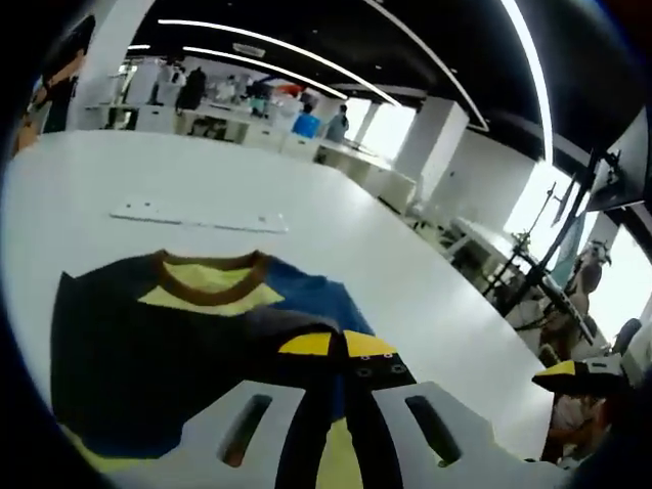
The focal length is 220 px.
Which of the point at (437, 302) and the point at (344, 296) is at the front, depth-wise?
point at (344, 296)

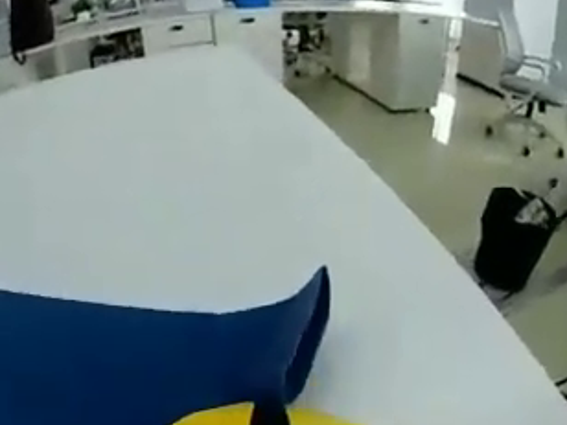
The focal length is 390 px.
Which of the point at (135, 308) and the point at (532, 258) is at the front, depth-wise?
point at (135, 308)

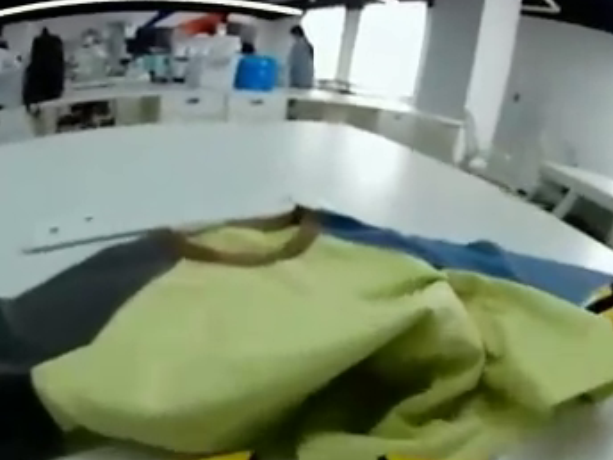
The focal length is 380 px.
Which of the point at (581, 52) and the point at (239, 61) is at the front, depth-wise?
point at (239, 61)

